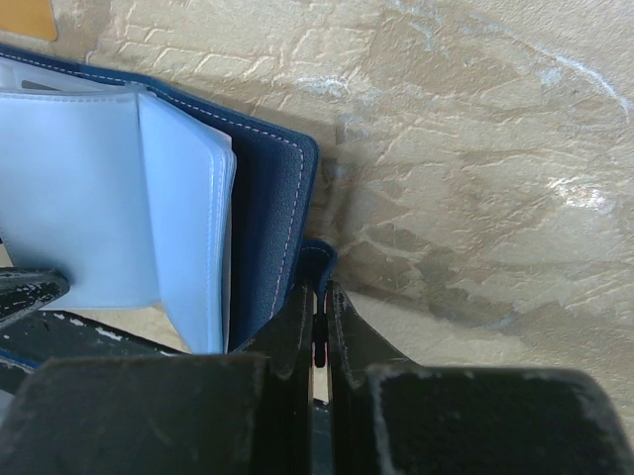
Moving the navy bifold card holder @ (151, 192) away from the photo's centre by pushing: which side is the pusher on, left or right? Right.
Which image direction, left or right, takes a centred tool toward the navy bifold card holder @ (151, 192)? Left.
